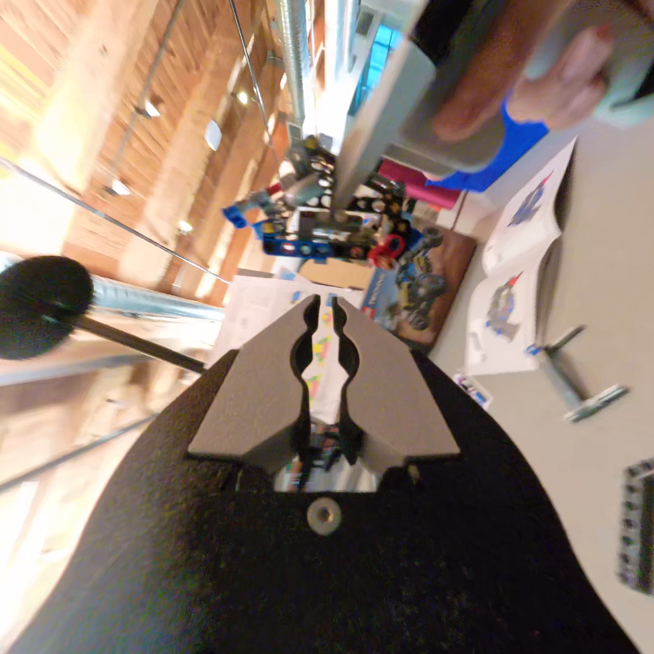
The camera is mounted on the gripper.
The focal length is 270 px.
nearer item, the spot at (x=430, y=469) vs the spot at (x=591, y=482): the spot at (x=430, y=469)
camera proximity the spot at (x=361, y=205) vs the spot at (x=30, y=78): the spot at (x=361, y=205)
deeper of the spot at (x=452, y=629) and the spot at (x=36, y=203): the spot at (x=36, y=203)
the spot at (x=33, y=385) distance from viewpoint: 275.6 cm
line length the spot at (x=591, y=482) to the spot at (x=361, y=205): 21.1 cm
